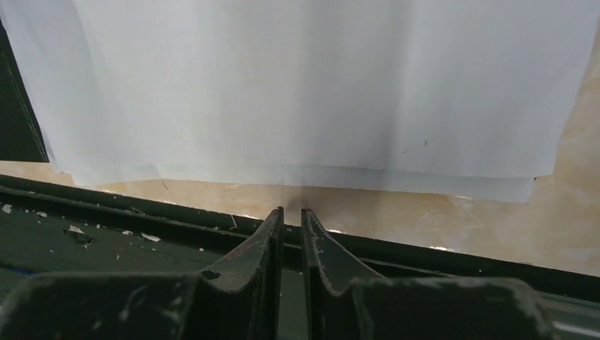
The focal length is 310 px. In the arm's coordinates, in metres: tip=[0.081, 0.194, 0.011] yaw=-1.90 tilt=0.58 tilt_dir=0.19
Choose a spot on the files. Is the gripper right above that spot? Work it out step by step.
Files: pixel (311, 85)
Where the gripper would land: (293, 211)
Error right in the image ≈ 0.009 m
Error up in the image ≈ 0.061 m
Image right, in the arm's axes = (cos(yaw), sin(yaw)) = (cos(-1.90), sin(-1.90)) = (-0.323, -0.946)
Image up, in the arm's axes = (-sin(yaw), cos(yaw)) = (0.946, -0.323)
Move = error right × image right + error up × image up = 0.009 × (-0.323, -0.946) + 0.061 × (0.946, -0.323) = (0.055, -0.028) m
Target = tip + move = (0.081, 0.194) + (0.055, -0.028) = (0.136, 0.166) m
Distance to move = √(0.055² + (-0.028)²) = 0.062 m
Lined up (within 0.02 m)? 0.062 ≥ 0.02, so no
